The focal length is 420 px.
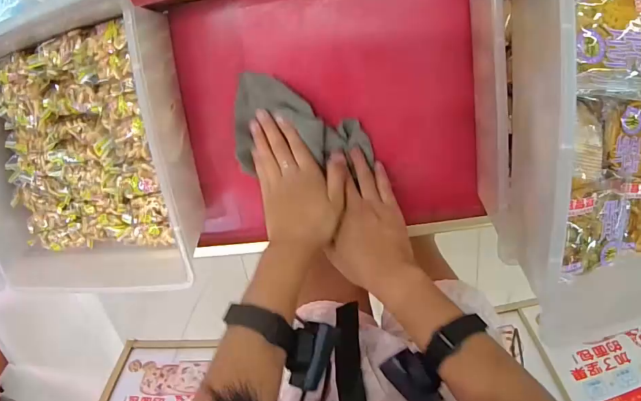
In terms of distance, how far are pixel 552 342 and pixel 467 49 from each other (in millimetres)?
1164

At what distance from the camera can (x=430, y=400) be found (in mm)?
357

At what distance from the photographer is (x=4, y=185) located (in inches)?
17.30

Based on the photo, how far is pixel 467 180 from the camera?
489mm

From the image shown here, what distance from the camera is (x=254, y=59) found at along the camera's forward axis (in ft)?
1.488

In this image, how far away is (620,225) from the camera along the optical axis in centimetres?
30.0

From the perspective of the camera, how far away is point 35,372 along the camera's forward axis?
176.2 centimetres

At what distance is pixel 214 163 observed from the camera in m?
0.509

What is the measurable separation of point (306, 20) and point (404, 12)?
0.350 ft

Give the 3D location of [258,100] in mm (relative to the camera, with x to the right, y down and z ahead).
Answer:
(-71, -112, 464)

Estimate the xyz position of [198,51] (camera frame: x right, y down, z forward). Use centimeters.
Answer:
(-14.5, -16.9, 45.0)

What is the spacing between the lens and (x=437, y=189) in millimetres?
501

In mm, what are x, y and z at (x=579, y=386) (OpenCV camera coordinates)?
(752, 572, 986)

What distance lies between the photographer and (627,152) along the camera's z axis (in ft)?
0.987
